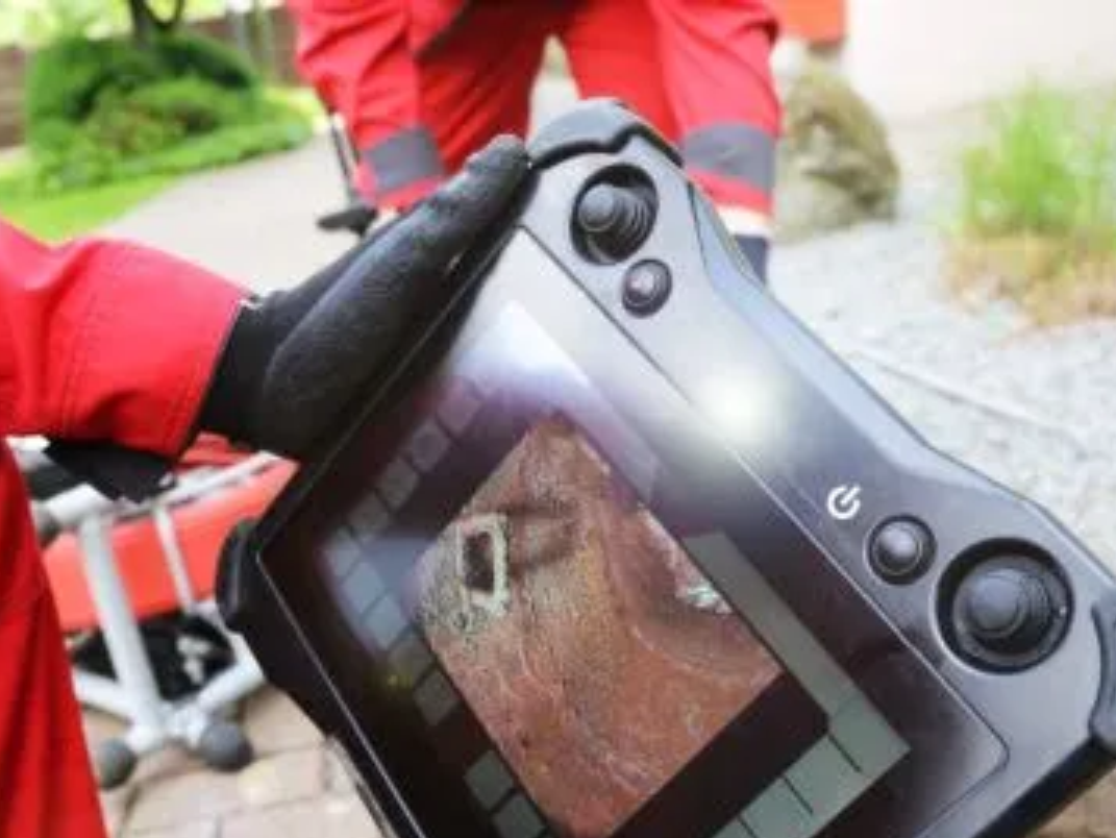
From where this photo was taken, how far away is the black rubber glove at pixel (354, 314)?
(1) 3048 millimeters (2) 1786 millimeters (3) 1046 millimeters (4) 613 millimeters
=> 3
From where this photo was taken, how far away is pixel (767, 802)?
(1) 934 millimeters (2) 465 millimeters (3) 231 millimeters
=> 1
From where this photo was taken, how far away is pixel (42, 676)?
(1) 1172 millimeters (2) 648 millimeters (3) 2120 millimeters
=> 1
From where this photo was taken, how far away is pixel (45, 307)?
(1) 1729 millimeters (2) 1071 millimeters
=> 2
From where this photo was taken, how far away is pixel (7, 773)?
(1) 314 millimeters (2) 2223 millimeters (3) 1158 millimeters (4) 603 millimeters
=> 3
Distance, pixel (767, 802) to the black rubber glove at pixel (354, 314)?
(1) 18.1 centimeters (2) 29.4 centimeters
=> 2
